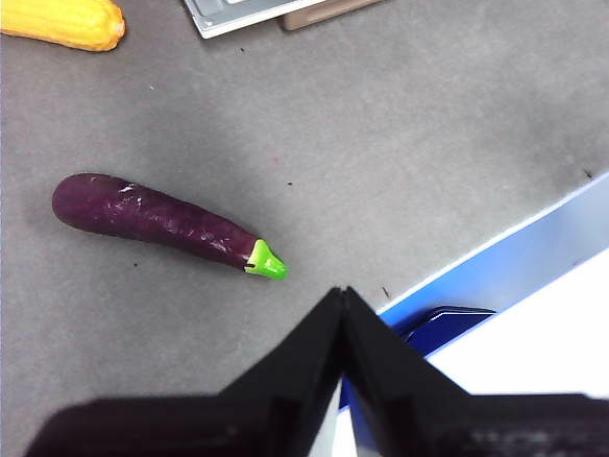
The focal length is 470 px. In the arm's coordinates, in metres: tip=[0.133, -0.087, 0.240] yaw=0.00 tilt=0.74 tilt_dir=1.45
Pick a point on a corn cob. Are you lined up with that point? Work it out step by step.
Corn cob: at (59, 14)
Spot straight below the gripper: (307, 368)
Error right in the image ≈ -0.201 m
Error up in the image ≈ 0.260 m
Image right, in the arm's axes = (cos(yaw), sin(yaw)) = (cos(0.00), sin(0.00)) = (1.000, 0.000)
Image up, in the arm's axes = (-sin(yaw), cos(yaw)) = (0.000, 1.000)
Move = error right * image right + error up * image up = -0.201 * (1.000, 0.000) + 0.260 * (0.000, 1.000) = (-0.201, 0.260) m
New position = tip + move = (0.133, -0.087) + (-0.201, 0.260) = (-0.068, 0.173) m
Length of the move = sqrt((-0.201)^2 + 0.260^2) = 0.329 m
Lined up (within 0.02 m)? 0.329 >= 0.02, so no
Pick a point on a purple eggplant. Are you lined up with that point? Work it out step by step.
Purple eggplant: at (156, 219)
Spot straight below the gripper: (307, 368)
Error right in the image ≈ -0.105 m
Error up in the image ≈ 0.092 m
Image right, in the arm's axes = (cos(yaw), sin(yaw)) = (cos(0.00), sin(0.00)) = (1.000, 0.000)
Image up, in the arm's axes = (-sin(yaw), cos(yaw)) = (0.000, 1.000)
Move = error right * image right + error up * image up = -0.105 * (1.000, 0.000) + 0.092 * (0.000, 1.000) = (-0.105, 0.092) m
New position = tip + move = (0.133, -0.087) + (-0.105, 0.092) = (0.028, 0.005) m
Length of the move = sqrt((-0.105)^2 + 0.092^2) = 0.140 m
Lined up (within 0.02 m)? 0.140 >= 0.02, so no
